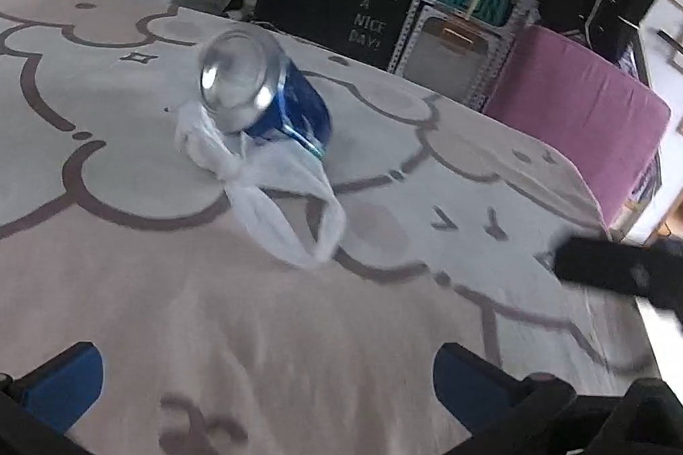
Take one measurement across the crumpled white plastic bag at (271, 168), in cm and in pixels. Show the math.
Physical size ≈ 5.0 cm
Edge pixels: (230, 203), (300, 146)
Size in pixels = √((300 − 230)² + (203 − 146)²) = 90 px
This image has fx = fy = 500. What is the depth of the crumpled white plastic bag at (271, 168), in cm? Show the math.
Depth = focal length × physical size ÷ size in pixels = 500 × 5.0 ÷ 90 = 27.8 cm
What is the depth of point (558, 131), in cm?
167.2
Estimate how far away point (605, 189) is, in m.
1.736
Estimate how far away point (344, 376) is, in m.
0.226
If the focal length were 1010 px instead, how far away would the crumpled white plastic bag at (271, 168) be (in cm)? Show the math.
Depth = focal length × physical size ÷ size in pixels = 1010 × 5.0 ÷ 90 = 56.1 cm
